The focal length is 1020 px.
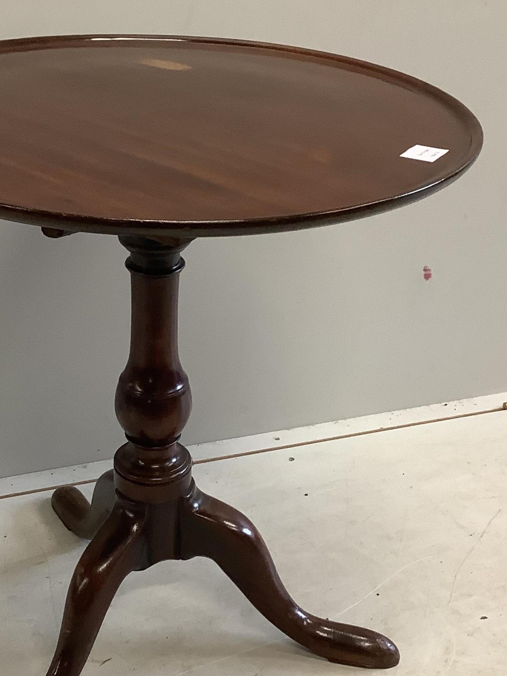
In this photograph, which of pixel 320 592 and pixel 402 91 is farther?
pixel 320 592

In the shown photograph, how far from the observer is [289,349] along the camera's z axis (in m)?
2.06

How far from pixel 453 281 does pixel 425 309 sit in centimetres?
8

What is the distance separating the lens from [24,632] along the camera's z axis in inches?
62.2

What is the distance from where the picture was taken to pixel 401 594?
1.71 m

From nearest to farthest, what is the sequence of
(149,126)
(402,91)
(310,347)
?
(149,126), (402,91), (310,347)

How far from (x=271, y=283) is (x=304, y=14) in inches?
19.3

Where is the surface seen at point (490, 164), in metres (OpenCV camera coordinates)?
(0.46, -0.34, 2.05)

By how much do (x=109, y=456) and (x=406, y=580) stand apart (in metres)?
0.63

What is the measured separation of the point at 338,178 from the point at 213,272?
2.87 ft

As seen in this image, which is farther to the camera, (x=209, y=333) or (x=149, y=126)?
(x=209, y=333)

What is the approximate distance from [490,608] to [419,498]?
0.30m

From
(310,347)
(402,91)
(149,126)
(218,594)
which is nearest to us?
(149,126)

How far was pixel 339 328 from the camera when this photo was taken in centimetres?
208

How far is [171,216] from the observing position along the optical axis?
3.06ft

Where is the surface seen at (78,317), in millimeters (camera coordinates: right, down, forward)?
(-317, -37, 1846)

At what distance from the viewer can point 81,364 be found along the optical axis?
1890mm

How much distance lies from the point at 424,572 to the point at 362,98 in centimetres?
84

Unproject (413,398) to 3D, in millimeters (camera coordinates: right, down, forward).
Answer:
(346, 133, 2244)

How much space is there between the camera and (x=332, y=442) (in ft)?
6.96

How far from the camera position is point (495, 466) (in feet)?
6.78

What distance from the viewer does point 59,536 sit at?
1794 mm
